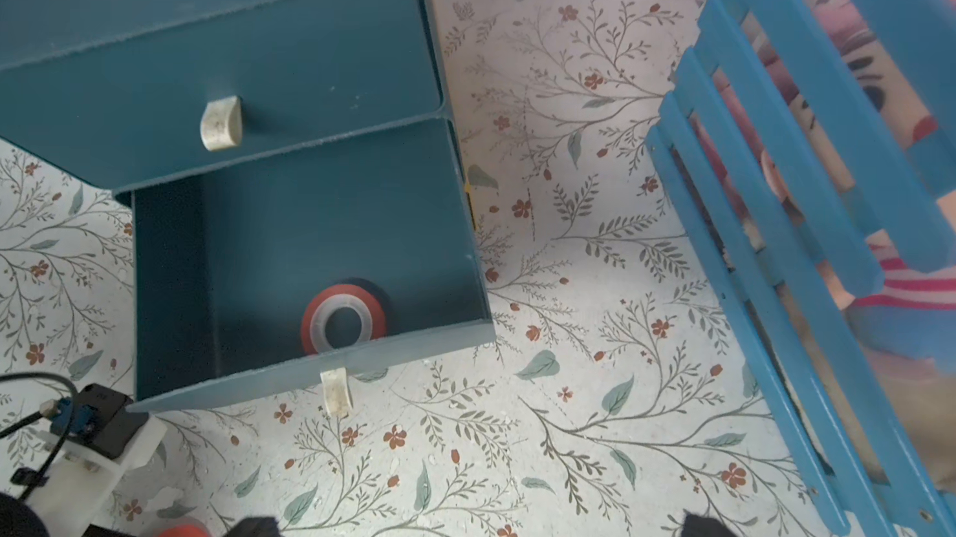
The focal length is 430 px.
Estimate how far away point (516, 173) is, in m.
0.379
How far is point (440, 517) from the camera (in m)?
0.317
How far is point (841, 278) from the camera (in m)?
0.217
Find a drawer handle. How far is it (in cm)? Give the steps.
Position in the image: (222, 113)
Opposite edges: (219, 99), (222, 149)
Apparent size = √((222 - 219)² + (149 - 99)²) = 50 px
True size ≈ 2.1 cm
Depth = focal length × true size / apparent size = 430 × 2.1 / 50 = 18.1 cm
